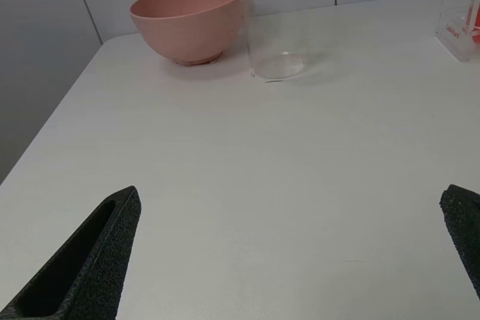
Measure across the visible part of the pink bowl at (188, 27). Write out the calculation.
Actual size ≈ 12.3 cm
Opposite edges: (139, 31), (237, 31)
Apparent size = 237 - 139 = 98 px
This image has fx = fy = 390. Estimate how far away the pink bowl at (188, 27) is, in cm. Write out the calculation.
Distance from the camera = focal length × actual size / apparent size = 390 × 12.3 / 98 = 48.9 cm
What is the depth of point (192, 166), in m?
0.359
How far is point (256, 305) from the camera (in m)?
0.247
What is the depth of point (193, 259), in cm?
28.1
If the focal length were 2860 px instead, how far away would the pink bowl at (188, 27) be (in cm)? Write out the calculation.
Distance from the camera = focal length × actual size / apparent size = 2860 × 12.3 / 98 = 359.0 cm
